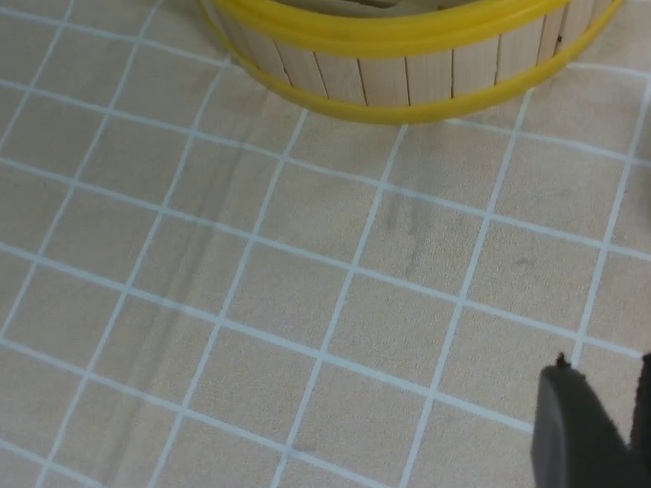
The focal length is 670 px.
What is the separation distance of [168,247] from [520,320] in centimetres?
16.1

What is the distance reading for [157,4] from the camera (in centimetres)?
36.0

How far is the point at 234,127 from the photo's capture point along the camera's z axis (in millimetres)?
328

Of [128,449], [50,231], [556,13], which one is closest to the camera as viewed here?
[556,13]

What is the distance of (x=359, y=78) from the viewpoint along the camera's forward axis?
0.922ft

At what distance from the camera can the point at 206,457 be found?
28.1 cm

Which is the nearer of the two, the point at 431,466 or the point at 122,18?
the point at 431,466

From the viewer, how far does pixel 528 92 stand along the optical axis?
0.304 m

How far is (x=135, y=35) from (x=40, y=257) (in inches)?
4.92

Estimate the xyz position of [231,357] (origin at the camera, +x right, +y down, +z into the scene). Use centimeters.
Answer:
(-4.1, 4.9, 29.3)

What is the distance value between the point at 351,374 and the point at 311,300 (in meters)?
0.037

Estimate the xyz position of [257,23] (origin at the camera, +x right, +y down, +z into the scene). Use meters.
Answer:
(-0.027, -0.089, 0.274)

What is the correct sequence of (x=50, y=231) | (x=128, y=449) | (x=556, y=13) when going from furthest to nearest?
(x=50, y=231), (x=128, y=449), (x=556, y=13)

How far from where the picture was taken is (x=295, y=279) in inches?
11.74

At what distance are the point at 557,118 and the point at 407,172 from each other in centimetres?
7.0

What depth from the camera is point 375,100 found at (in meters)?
0.296

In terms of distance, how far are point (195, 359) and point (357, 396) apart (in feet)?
0.241

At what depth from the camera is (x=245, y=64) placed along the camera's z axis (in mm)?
329

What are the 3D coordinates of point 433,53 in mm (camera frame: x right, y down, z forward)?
(42, -74, 260)

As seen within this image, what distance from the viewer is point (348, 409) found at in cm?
27.6

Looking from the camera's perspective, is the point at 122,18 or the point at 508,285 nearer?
the point at 508,285

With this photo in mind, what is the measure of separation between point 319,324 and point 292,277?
0.025 metres
